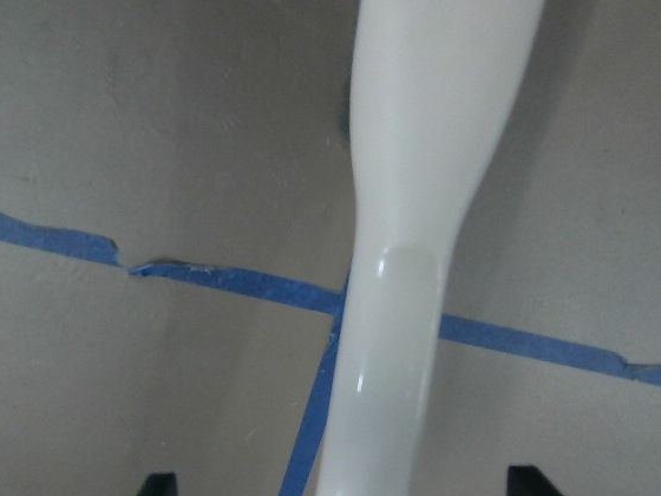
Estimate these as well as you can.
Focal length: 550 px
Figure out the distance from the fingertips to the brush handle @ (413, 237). 0.075 meters.
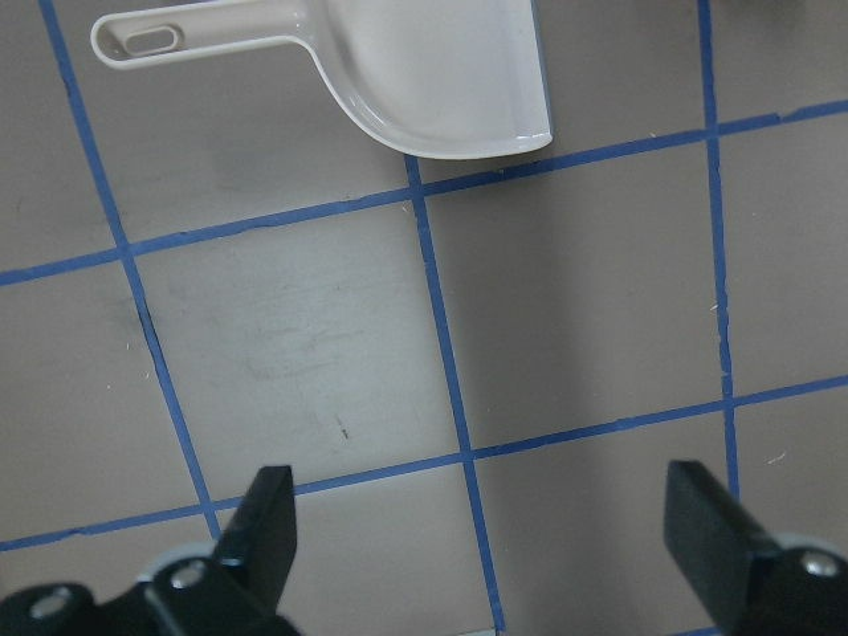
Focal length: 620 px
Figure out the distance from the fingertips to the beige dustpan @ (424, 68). 0.377 meters.
